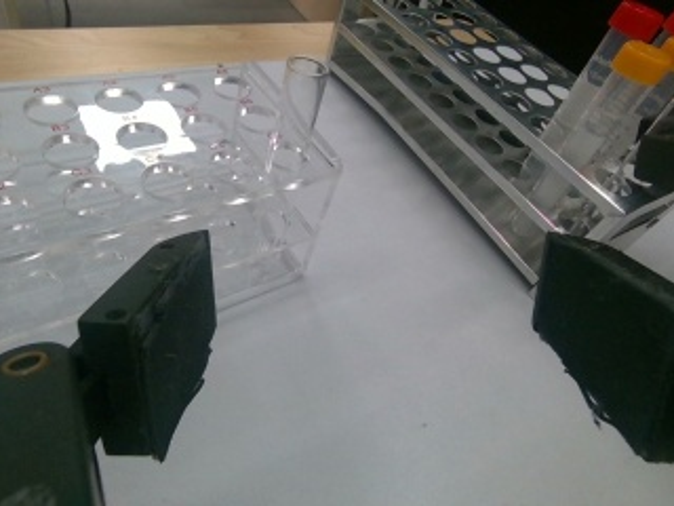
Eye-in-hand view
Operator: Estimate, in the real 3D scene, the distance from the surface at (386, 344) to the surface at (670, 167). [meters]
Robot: Around 0.159m.
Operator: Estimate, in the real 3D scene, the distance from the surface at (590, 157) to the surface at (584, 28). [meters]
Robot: Around 1.023m.
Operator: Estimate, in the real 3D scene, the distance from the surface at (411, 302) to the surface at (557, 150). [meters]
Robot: Around 0.109m.
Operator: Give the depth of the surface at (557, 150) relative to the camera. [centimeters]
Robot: Close to 23.9cm.
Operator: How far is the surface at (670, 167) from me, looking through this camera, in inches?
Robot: Close to 8.6in.
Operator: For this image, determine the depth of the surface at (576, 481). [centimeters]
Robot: Estimated at 20.1cm.
